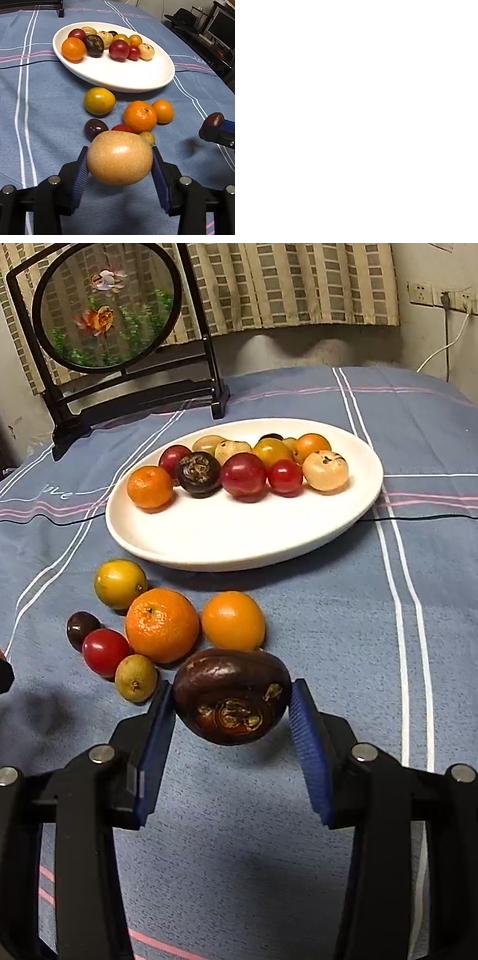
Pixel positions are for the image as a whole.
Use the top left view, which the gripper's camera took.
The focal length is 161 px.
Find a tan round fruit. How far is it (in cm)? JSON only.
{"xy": [119, 158], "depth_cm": 9.4}
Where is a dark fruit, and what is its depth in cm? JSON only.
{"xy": [213, 120], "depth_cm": 17.0}
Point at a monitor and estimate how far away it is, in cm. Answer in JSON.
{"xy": [228, 29], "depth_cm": 110.1}
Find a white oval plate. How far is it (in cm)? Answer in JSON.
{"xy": [119, 73], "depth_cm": 29.4}
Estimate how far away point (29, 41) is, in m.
0.29
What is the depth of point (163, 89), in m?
0.31
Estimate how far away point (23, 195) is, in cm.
6.4
